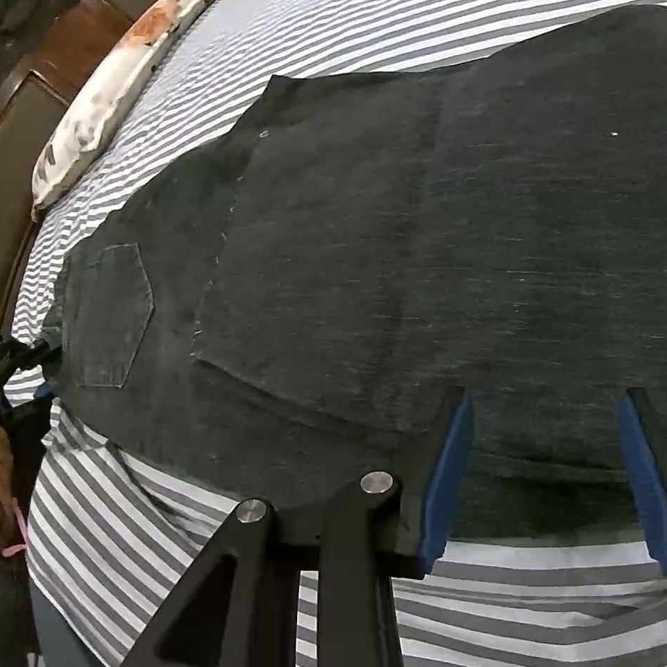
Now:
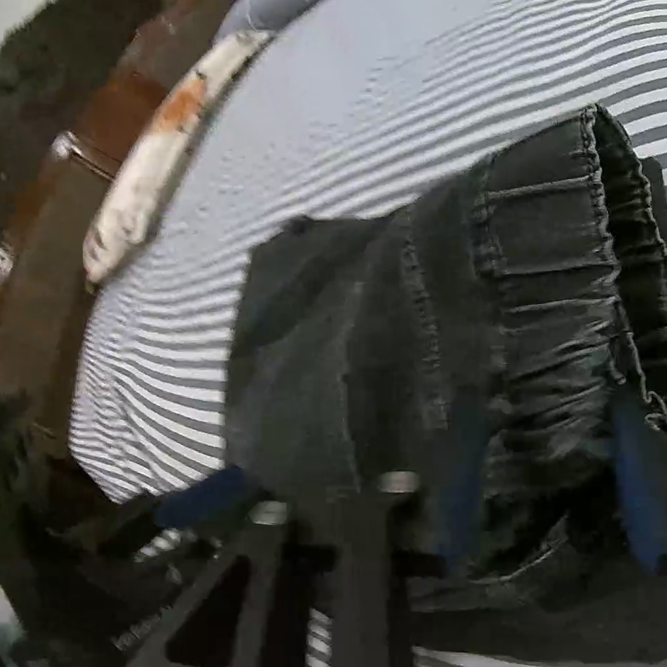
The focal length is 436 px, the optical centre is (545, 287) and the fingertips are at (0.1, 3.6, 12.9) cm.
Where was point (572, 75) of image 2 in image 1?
out of view
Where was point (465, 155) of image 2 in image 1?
[470, 45]
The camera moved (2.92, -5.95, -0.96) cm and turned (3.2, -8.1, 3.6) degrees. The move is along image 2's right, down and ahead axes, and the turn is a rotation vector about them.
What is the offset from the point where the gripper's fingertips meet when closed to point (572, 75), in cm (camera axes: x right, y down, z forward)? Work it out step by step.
In image 1: out of view, so can't triangulate
Depth ≈ 27.7 cm
Right of the camera ≈ 1.9 cm
Down from the camera ≈ -14.7 cm
From the fingertips = (right, down, depth) − fingertips = (1.9, -14.7, 27.7) − (0.1, 3.6, 12.9) = (1.8, -18.3, 14.8) cm
Between the fingers? no
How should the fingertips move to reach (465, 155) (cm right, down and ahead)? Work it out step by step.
In image 1: (470, 45)
Lens distortion: too large to triangulate
Depth ≈ 27.4 cm
Right of the camera ≈ -5.3 cm
Down from the camera ≈ -8.6 cm
From the fingertips = (right, down, depth) − fingertips = (-5.3, -8.6, 27.4) − (0.1, 3.6, 12.9) = (-5.4, -12.2, 14.5) cm
Between the fingers? no
